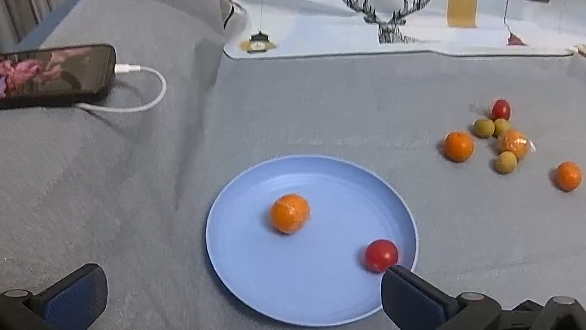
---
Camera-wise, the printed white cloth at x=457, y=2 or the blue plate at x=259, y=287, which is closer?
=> the blue plate
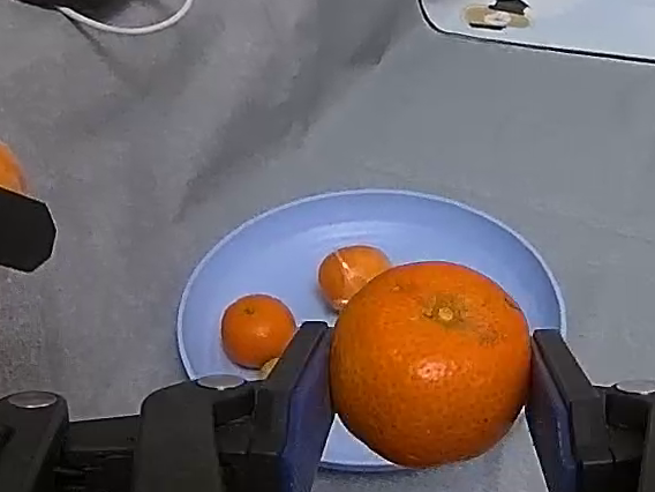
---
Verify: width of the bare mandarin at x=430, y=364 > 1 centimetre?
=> yes
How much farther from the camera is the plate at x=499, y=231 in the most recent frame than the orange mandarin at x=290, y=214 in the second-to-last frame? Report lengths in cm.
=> 9.9 centimetres
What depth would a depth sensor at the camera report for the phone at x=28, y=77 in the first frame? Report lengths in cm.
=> 32.2 centimetres
